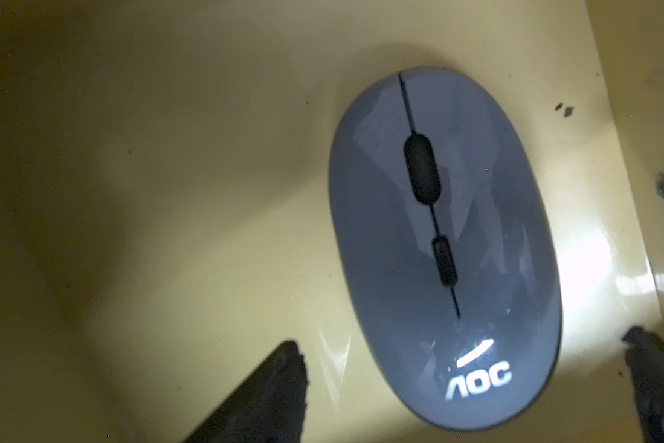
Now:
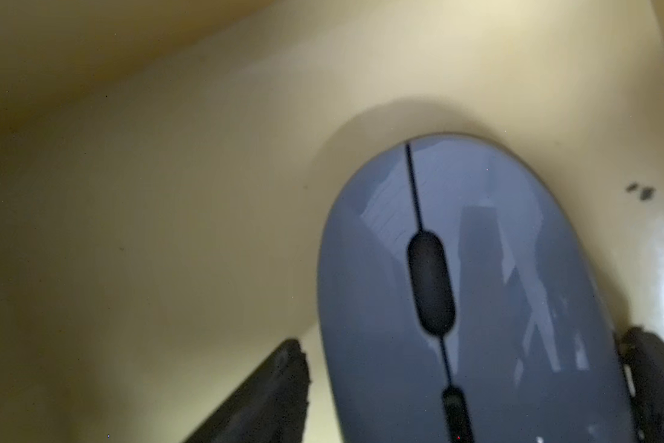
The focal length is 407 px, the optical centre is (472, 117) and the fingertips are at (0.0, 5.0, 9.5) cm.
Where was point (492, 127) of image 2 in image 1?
[463, 63]
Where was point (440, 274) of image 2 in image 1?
[430, 163]
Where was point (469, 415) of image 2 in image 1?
[452, 255]
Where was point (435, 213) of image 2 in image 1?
[428, 119]
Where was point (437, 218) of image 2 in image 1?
[430, 123]
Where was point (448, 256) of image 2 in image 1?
[436, 149]
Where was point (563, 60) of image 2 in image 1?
[517, 12]
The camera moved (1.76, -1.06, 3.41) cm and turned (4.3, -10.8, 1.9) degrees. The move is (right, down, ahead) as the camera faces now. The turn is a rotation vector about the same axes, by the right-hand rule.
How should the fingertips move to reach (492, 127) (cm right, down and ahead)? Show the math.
Match in image 1: (463, 63)
Lens distortion: small
Corrected for the turn = (463, 63) rotated by (-4.3, 10.8, -1.9) degrees = (539, 92)
Parallax in x = 539 - 492 = 47 px
Pixels from centre = 539 - 472 = 67 px
Depth = (focal length * move right - pixels from centre * move ahead) / parallax = (407 * 1.76 - 67 * 3.41) / 47 = (716.32 - 228.47) / 47 = 487.85 / 47 = 10.4 cm
Right of the camera = (x - centre x) * depth / focal length = (492 - 472) * 10.4 / 407 = 0.5 cm
Down from the camera = (y - centre y) * depth / focal length = (127 - 117) * 10.4 / 407 = 0.3 cm
From the fingertips = (right, down, depth) - fingertips = (0.5, 0.3, 10.4) - (0.0, 5.0, 9.5) = (0.5, -4.7, 0.9) cm
If I closed now, would that point be between the fingertips? no
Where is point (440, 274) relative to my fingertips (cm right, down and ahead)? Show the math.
Match in image 1: (430, 163)
Lens distortion: small, but non-square pixels can throw off triangulation
Depth by eye: about 8.7 cm
Right of the camera: about -0.7 cm
Down from the camera: about 3.1 cm
From the fingertips = (right, down, depth) - fingertips = (-0.7, 3.1, 8.7) - (0.0, 5.0, 9.5) = (-0.7, -1.9, -0.8) cm
If I closed now, would that point be between the fingertips? no
